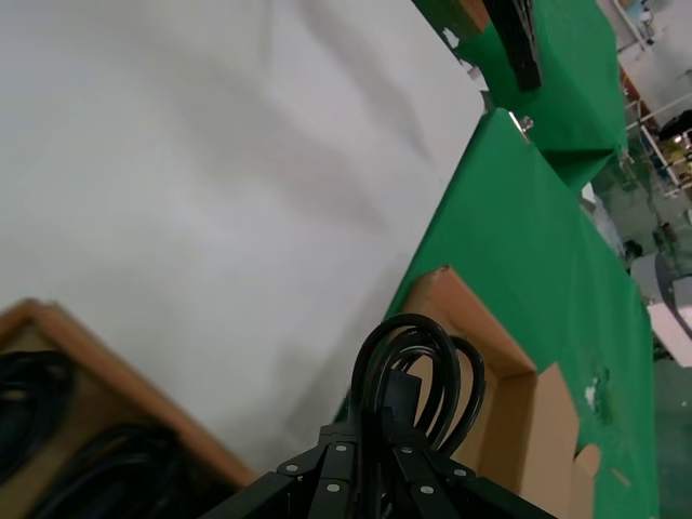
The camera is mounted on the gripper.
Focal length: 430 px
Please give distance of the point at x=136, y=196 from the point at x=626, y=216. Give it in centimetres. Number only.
437.4
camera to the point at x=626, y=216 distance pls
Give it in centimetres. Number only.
377.1
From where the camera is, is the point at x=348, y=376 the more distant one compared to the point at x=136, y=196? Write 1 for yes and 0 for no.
1
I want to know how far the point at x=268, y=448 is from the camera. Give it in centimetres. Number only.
31.7
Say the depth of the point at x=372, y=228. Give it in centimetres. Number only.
47.7
